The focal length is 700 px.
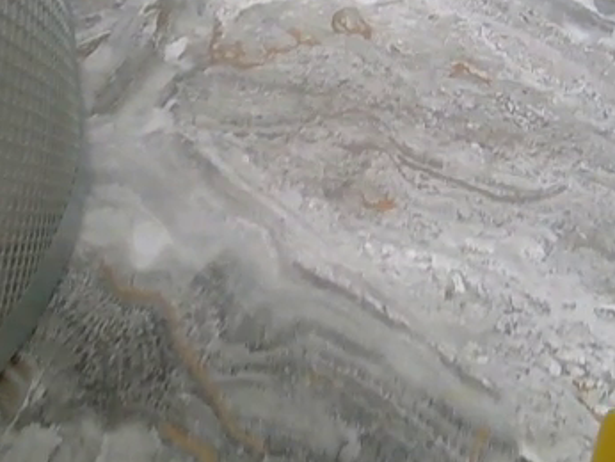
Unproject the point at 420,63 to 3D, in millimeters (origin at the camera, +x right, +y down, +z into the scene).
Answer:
(37, -56, 233)

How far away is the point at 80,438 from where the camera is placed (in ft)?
0.519

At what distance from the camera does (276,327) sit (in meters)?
0.178

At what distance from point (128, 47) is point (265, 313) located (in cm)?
10.5

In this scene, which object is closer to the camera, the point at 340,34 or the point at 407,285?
the point at 407,285

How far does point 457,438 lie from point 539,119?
10.7cm

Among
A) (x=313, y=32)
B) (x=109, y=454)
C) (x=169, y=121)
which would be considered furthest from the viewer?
(x=313, y=32)

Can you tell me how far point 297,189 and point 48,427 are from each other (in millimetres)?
91

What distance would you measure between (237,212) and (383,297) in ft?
0.151

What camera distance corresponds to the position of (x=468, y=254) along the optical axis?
0.641ft

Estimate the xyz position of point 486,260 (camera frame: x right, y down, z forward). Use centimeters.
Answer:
(4.8, 0.8, 19.5)

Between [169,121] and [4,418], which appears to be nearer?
[4,418]

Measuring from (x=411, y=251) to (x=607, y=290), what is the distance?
5.2 cm

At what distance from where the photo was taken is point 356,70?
0.750 ft

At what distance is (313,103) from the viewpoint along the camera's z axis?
219 mm

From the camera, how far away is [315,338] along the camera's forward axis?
0.178 m

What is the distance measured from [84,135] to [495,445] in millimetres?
139

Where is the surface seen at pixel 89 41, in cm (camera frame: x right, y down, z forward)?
(-7.3, -6.3, 22.4)

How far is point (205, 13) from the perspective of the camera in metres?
0.236

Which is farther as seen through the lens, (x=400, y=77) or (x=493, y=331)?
(x=400, y=77)

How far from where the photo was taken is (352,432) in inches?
6.56

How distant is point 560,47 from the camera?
24.3cm

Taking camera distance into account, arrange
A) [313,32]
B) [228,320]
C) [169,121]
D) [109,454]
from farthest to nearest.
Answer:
1. [313,32]
2. [169,121]
3. [228,320]
4. [109,454]
